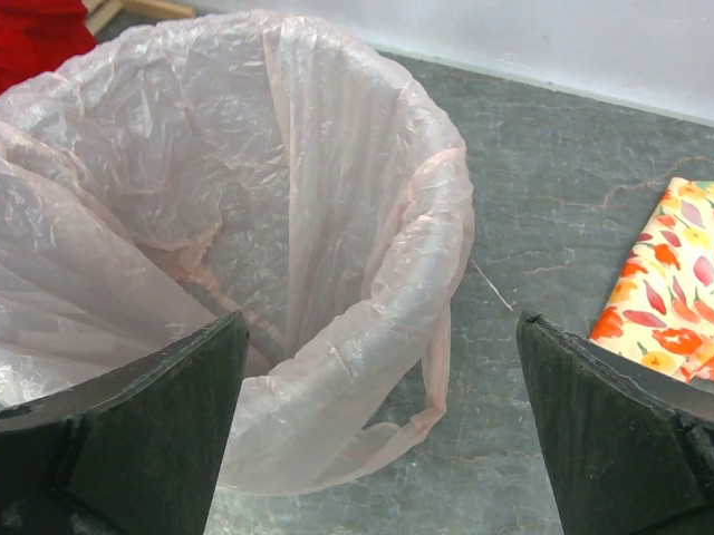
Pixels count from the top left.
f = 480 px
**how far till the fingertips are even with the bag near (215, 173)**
about 0.203 m

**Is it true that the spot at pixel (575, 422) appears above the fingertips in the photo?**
no

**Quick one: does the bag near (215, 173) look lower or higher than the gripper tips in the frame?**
higher

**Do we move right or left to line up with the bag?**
left

